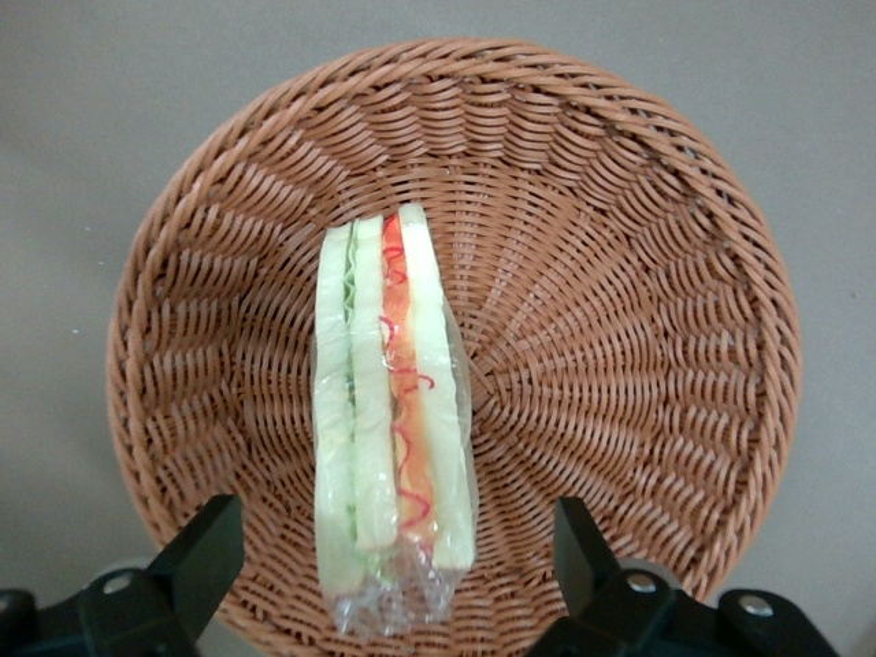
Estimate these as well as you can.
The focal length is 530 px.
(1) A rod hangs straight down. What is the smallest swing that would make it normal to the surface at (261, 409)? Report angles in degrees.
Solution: 3 deg
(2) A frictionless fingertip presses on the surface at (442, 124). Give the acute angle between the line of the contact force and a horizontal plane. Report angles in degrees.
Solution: 27 deg
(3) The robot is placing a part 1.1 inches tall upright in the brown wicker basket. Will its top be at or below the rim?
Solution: yes
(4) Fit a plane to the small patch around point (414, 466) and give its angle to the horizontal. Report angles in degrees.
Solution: 43 deg
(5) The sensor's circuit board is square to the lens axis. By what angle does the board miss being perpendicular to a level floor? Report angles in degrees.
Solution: 80 deg
